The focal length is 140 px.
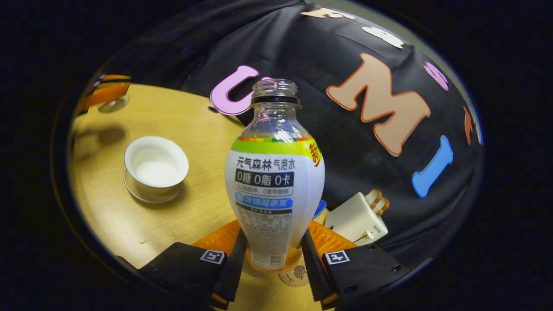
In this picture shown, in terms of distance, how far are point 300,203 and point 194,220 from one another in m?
0.175

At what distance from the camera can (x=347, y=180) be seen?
48.5cm

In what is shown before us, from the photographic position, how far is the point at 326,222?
361 millimetres

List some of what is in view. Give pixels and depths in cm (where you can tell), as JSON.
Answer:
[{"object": "round cork coaster", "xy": [297, 272]}, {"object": "water bottle", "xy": [274, 181]}, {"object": "lid", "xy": [112, 103]}, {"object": "teacup", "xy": [156, 166]}, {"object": "toaster", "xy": [356, 221], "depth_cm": 26.4}]

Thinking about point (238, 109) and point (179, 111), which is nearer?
point (179, 111)

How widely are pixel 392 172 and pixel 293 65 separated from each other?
2.033 feet

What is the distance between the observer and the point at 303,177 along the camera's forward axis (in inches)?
2.53

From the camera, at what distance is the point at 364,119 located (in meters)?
0.407

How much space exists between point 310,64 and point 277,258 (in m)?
0.638

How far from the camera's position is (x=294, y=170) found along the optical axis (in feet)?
0.205

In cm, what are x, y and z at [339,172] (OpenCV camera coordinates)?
(24.3, 6.0, 49.5)

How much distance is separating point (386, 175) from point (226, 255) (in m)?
0.565

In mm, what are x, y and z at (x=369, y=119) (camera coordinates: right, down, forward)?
(331, -160, 400)

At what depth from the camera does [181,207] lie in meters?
0.158

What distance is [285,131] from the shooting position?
7.0 centimetres

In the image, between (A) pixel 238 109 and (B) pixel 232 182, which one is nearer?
(B) pixel 232 182

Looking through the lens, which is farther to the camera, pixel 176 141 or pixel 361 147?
pixel 361 147

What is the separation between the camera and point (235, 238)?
0.295 ft
